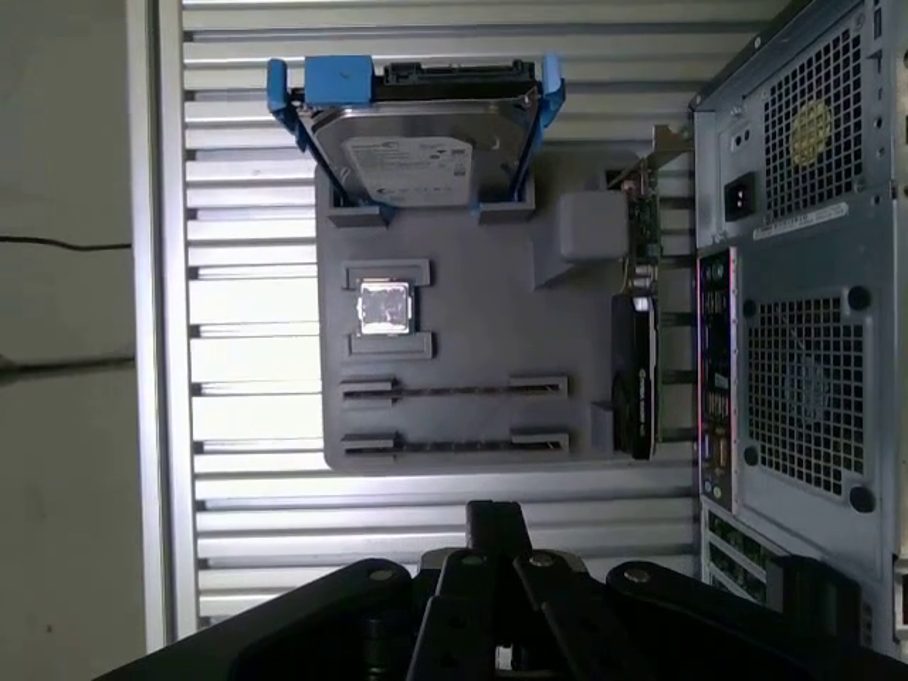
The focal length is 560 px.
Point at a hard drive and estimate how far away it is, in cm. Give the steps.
Location: (412, 156)
Edges: (291, 131), (540, 133)
Apparent span = √((540 − 291)² + (133 − 131)²) = 249 px
Actual span ≈ 11.0 cm
Distance = focal length × actual span ÷ apparent span = 560 × 11.0 ÷ 249 = 24.7 cm
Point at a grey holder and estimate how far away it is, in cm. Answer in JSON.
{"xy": [454, 284], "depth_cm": 37.0}
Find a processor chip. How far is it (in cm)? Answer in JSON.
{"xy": [382, 304], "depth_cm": 35.9}
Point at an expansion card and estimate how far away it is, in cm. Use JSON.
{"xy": [634, 385], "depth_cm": 30.3}
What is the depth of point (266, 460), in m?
0.378
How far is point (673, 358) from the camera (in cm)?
38.1
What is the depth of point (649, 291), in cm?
30.5
